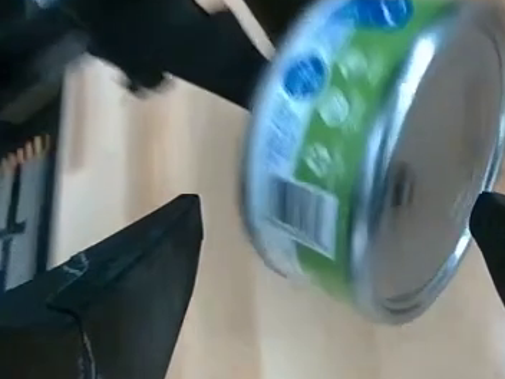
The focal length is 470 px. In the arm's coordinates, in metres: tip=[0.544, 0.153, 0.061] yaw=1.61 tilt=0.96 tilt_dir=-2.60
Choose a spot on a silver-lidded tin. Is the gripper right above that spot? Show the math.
Silver-lidded tin: at (385, 99)
Going straight down, the gripper lands at: (352, 217)
Error right in the picture ≈ 0.021 m
Error up in the picture ≈ 0.014 m
Picture right, in the arm's axes = (cos(yaw), sin(yaw)) = (cos(1.61), sin(1.61)) = (-0.039, 0.999)
Picture up, in the arm's axes = (-sin(yaw), cos(yaw)) = (-0.999, -0.039)
Move = error right * picture right + error up * picture up = 0.021 * (-0.039, 0.999) + 0.014 * (-0.999, -0.039) = (-0.015, 0.020) m
Target = tip + move = (0.544, 0.153) + (-0.015, 0.020) = (0.529, 0.173) m
Distance to move = sqrt((-0.015)^2 + 0.020^2) = 0.025 m
Lined up (within 0.02 m)? 0.025 >= 0.02, so no
